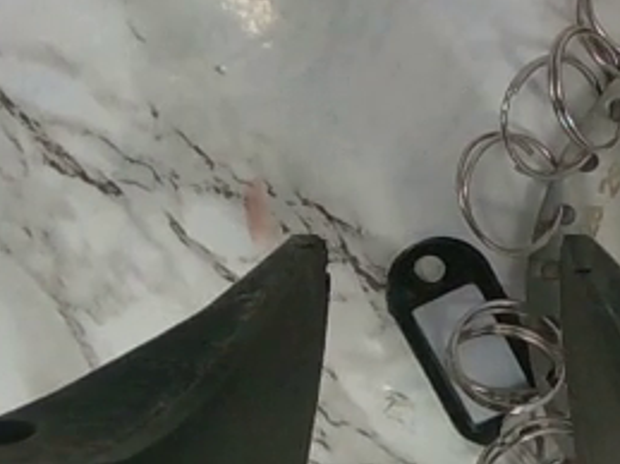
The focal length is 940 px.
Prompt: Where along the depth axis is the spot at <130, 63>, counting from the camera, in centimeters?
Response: 18.6cm.

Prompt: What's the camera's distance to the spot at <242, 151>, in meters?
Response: 0.189m.

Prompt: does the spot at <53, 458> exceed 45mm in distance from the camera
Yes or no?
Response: Yes.

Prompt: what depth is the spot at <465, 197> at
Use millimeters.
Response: 182mm.

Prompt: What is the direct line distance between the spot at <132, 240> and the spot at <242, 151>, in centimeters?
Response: 3.0cm.

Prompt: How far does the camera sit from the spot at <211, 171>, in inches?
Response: 7.5in.

